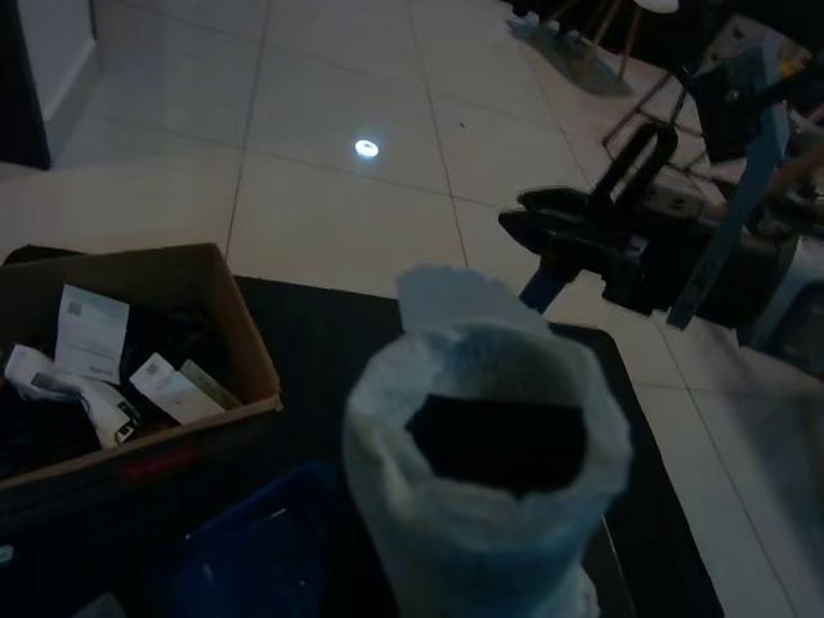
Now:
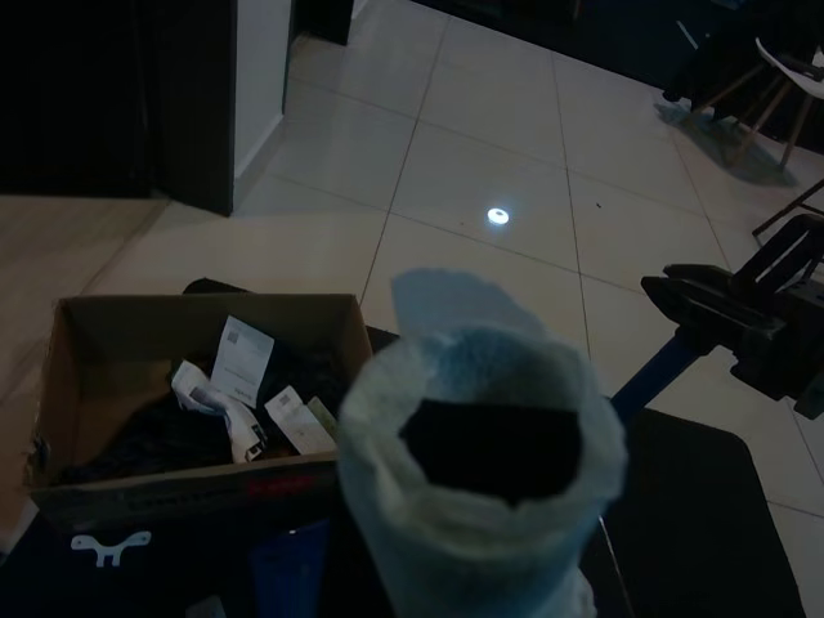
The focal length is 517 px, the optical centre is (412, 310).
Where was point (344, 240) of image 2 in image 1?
[196, 184]
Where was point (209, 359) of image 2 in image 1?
[49, 339]
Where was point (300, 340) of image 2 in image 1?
[161, 301]
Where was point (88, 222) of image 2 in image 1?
out of view
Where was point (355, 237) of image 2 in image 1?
[209, 180]
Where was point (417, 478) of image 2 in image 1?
moved
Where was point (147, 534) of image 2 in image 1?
[8, 549]
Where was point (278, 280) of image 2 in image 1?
[124, 237]
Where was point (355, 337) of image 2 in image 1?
[225, 290]
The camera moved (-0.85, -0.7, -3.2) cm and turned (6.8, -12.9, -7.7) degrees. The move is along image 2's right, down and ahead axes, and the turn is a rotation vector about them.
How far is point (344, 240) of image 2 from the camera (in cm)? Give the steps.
In image 1: (196, 184)
Lens distortion: small
With the camera's turn undone = (196, 184) rotated by (-6.8, 12.9, 7.7) degrees = (339, 235)
Parallax in x = 339 - 344 = -5 px, too small to triangulate
Depth by eye: about 110.7 cm
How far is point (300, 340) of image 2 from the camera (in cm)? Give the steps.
In image 1: (161, 301)
Lens distortion: small
With the camera's turn undone = (161, 301) rotated by (-6.8, 12.9, 7.7) degrees = (291, 337)
Parallax in x = 291 - 300 = -9 px, too small to triangulate
Depth by eye: about 82.8 cm
